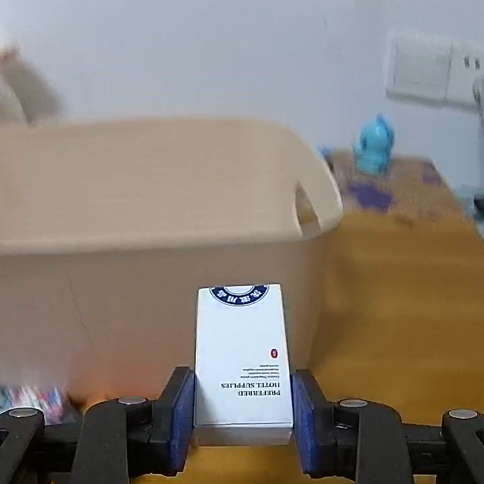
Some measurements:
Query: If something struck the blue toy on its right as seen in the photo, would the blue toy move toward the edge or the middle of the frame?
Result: the middle
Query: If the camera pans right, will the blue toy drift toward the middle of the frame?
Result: yes
